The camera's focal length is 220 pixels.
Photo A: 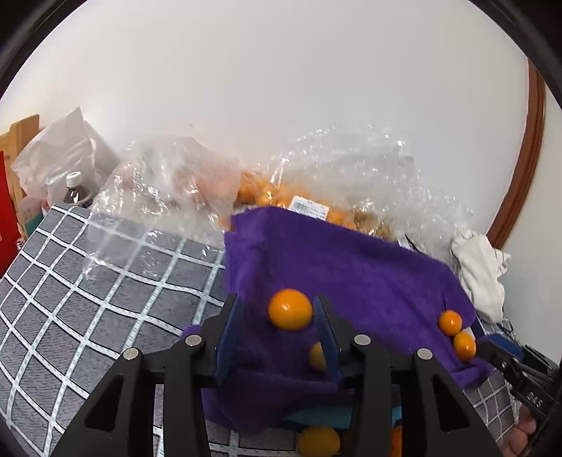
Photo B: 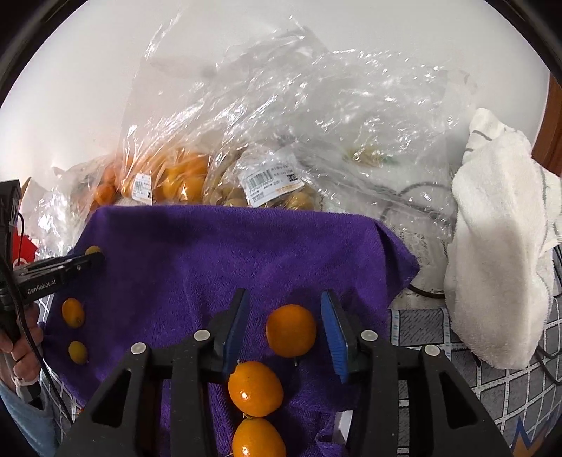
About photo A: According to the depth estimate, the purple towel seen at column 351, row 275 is 10 inches from the camera.
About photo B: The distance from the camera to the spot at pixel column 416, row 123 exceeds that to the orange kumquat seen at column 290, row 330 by 2 inches.
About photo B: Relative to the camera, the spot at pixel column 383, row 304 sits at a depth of 4 inches.
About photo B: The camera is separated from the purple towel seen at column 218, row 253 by 7 inches.
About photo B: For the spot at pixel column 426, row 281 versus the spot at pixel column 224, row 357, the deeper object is the spot at pixel column 426, row 281.
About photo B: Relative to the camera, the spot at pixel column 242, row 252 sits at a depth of 7 inches.
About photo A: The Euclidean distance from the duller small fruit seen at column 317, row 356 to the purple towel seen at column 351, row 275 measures 6 inches.
